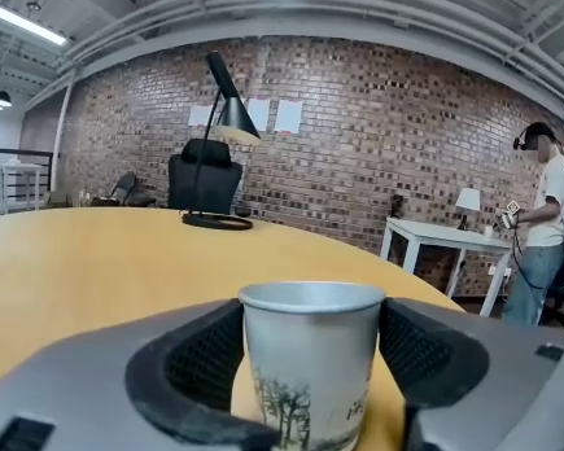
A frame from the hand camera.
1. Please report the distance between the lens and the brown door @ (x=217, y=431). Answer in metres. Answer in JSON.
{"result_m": null}
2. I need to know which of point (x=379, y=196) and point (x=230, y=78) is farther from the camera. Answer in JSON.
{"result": "point (x=379, y=196)"}
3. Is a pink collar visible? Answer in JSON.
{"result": false}
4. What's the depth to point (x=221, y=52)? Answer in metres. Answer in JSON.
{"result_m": 1.55}
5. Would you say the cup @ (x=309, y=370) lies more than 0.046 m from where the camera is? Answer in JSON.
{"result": true}
